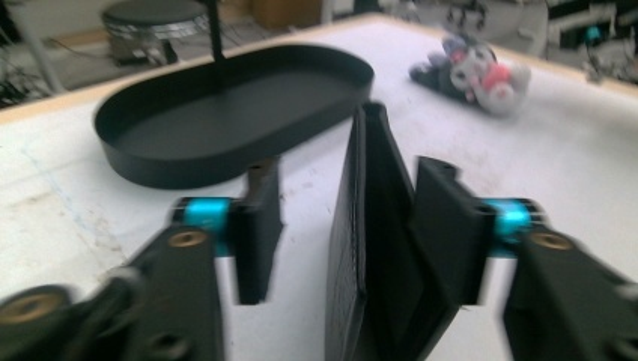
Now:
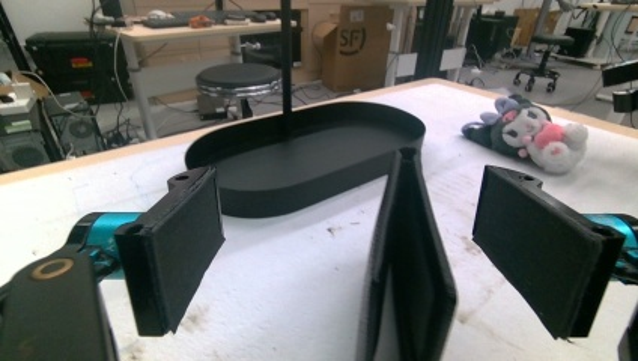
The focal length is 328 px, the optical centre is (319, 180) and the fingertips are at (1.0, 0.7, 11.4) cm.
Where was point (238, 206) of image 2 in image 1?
[170, 177]
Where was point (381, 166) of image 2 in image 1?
[330, 116]
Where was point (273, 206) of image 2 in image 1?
[211, 174]
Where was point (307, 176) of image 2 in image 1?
[251, 136]
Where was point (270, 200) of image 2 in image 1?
[208, 167]
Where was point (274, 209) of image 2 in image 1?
[213, 177]
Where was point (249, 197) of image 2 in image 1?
[183, 166]
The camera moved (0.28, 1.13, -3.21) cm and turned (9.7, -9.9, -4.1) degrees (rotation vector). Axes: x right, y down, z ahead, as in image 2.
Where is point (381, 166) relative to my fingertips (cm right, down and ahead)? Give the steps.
Same point in image 1: (330, 116)
Lens distortion: small
Without the rotation = (330, 116) rotated by (-9.7, 9.9, 4.1) degrees = (390, 175)
Parallax in x = 390 - 381 = 9 px, too small to triangulate
Depth by eye ~ 34.9 cm
Right of the camera = (x - centre x) * depth / focal length = (381 - 319) * 34.9 / 328 = 6.6 cm
Down from the camera = (y - centre y) * depth / focal length = (166 - 180) * 34.9 / 328 = -1.5 cm
Offset = (right, down, depth) - fingertips = (6.6, -1.5, 34.9) - (1.0, 0.7, 11.4) = (5.6, -2.2, 23.5) cm
If I closed now, would that point be between the fingertips? no
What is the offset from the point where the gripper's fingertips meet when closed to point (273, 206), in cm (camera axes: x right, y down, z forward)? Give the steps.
Same point in image 1: (211, 174)
Lens distortion: small
Without the rotation = (211, 174) rotated by (-9.7, 9.9, 4.1) degrees = (269, 224)
Parallax in y = 224 - 206 = 18 px
Pixels from centre = 224 - 180 = 44 px
Depth = (focal length * move down - pixels from centre * move ahead) / parallax = (328 * 1.13 - 44 * (-3.21)) / 18 = (370.64 - (-141.24)) / 18 = 511.88 / 18 = 28.4 cm
Right of the camera = (x - centre x) * depth / focal length = (273 - 319) * 28.4 / 328 = -4.0 cm
Down from the camera = (y - centre y) * depth / focal length = (206 - 180) * 28.4 / 328 = 2.3 cm
Offset = (right, down, depth) - fingertips = (-4.0, 2.3, 28.4) - (1.0, 0.7, 11.4) = (-5.0, 1.6, 17.0) cm
If I closed now, would that point be between the fingertips? no
